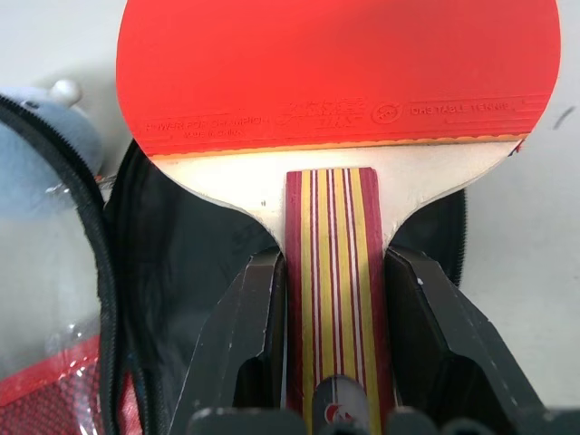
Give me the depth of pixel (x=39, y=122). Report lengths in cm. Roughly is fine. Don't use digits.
seventeen centimetres
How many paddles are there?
One
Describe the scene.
A table tennis paddle with a red rubber face and a striped handle is held between the dark jaws of a gripper. Behind it is a black zippered case on a pale surface. At the left are a blurry light blue object and something red with a mesh texture.
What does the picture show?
A gripper holds a red table tennis paddle by its striped handle above an open black zippered case.
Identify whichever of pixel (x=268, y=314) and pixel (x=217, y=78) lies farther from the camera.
pixel (x=217, y=78)
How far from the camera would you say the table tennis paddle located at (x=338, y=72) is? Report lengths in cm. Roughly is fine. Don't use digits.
ten centimetres
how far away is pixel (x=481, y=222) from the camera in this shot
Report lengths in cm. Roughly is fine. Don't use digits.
seventeen centimetres
